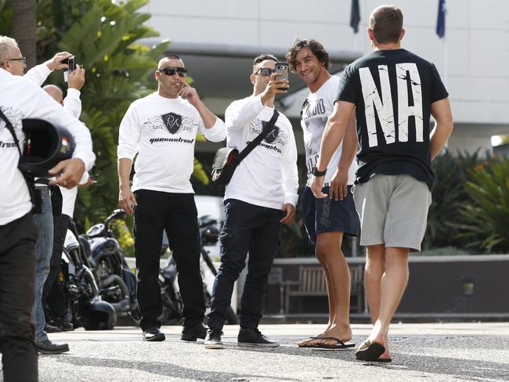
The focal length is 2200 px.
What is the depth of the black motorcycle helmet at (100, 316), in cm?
2067.2
